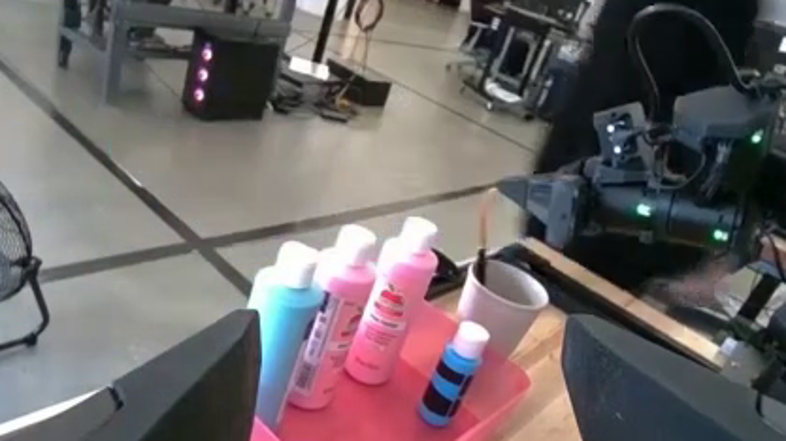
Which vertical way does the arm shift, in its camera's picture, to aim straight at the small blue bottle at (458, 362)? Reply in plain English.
In the wrist camera image, pointing straight at the small blue bottle at (458, 362) requires the gripper to move down.
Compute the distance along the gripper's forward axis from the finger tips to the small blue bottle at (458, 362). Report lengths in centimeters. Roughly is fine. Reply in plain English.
Projected onto the approach axis, the distance from the fingertips to the small blue bottle at (458, 362) comes to 36 cm.
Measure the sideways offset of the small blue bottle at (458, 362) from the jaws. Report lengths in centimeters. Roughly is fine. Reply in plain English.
The left/right gap between the gripper fingers and the small blue bottle at (458, 362) measures 8 cm to the right.
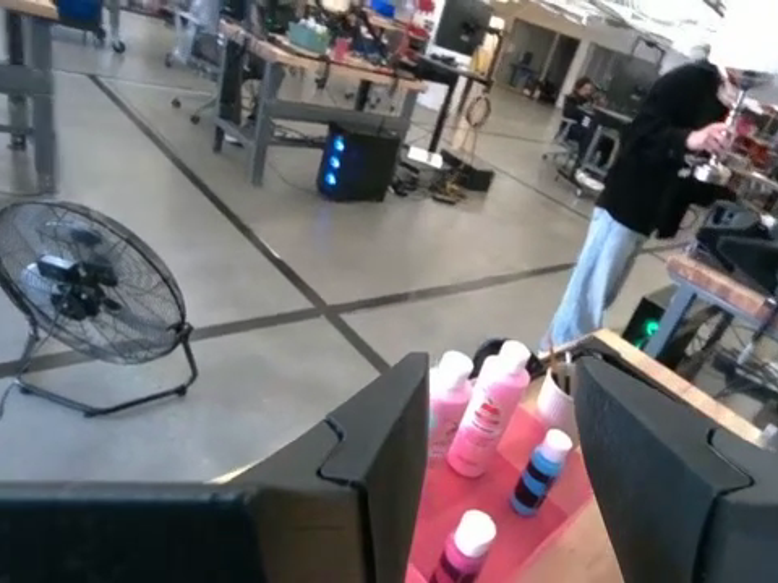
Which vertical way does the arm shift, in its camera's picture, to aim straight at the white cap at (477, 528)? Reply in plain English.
In the wrist camera image, pointing straight at the white cap at (477, 528) requires the gripper to move down.
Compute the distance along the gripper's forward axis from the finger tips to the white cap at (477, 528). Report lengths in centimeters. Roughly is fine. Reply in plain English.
Projected onto the approach axis, the distance from the fingertips to the white cap at (477, 528) comes to 22 cm.
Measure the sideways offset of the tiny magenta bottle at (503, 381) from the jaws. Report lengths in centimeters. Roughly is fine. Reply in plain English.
The left/right gap between the gripper fingers and the tiny magenta bottle at (503, 381) measures 4 cm to the right.
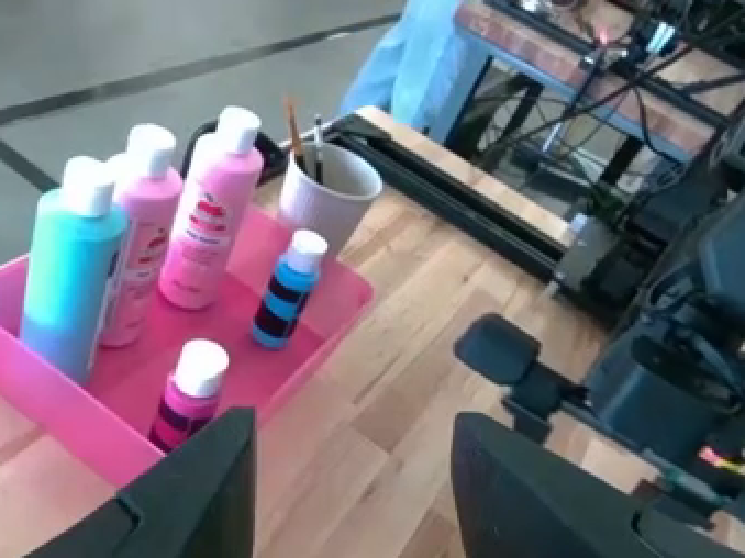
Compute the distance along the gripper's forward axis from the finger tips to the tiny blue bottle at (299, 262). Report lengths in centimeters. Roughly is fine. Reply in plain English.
Projected onto the approach axis, the distance from the fingertips to the tiny blue bottle at (299, 262) comes to 41 cm.
